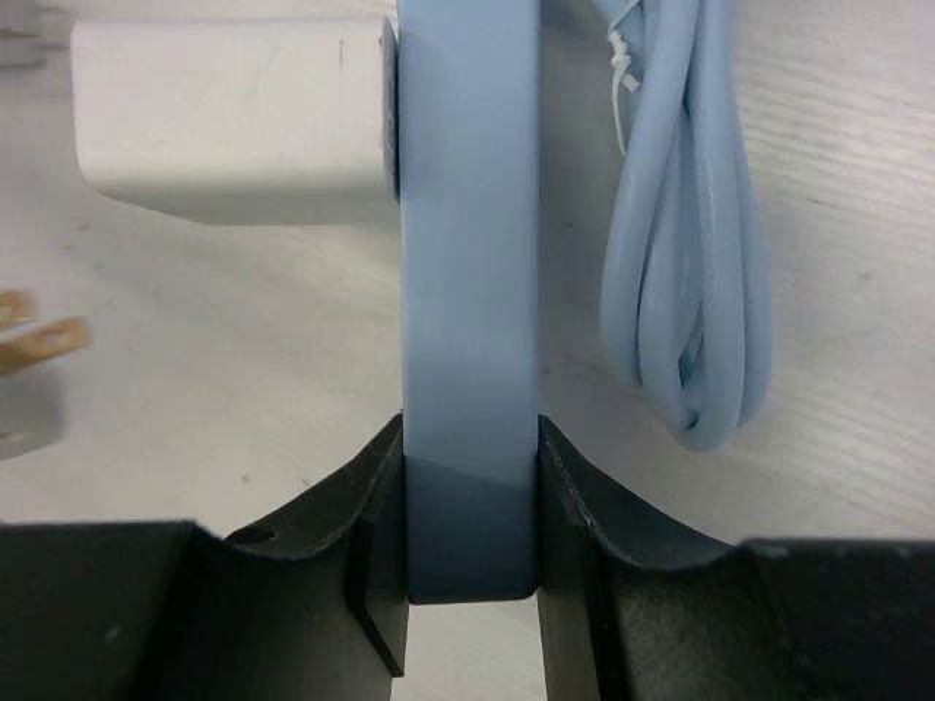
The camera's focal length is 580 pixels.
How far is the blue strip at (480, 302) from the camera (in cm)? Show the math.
Actual size ≈ 2.4 cm
Edges: (402, 302), (536, 302)
Size in pixels = 536 − 402 = 134 px
Distance from the camera = focal length × actual size ÷ size in pixels = 580 × 2.4 ÷ 134 = 10.4 cm
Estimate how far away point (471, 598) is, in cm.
11.4
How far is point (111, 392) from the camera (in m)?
0.237
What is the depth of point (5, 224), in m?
0.228
